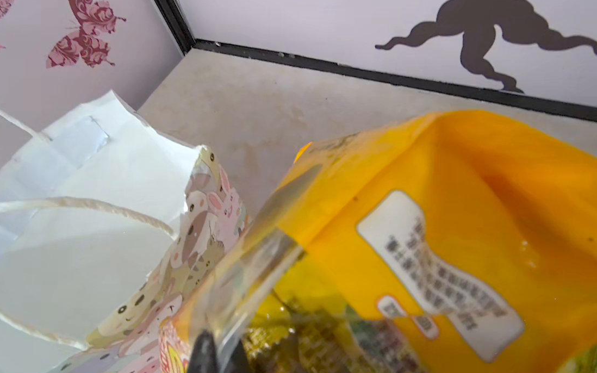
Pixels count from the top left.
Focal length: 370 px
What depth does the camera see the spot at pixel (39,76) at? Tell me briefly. Measured from the camera, the spot at pixel (39,76) is 58.4 cm away.
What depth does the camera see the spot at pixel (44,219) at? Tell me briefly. Measured from the camera, the spot at pixel (44,219) is 28.3 cm away.
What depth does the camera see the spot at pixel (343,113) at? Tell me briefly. Measured from the camera, the spot at pixel (343,113) is 57.8 cm away.
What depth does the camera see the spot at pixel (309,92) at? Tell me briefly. Measured from the camera, the spot at pixel (309,92) is 61.9 cm away.
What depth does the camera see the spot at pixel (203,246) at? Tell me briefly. Measured from the camera, the spot at pixel (203,246) is 25.4 cm away.
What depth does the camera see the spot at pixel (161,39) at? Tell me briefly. Measured from the camera, the spot at pixel (161,39) is 77.6 cm away.
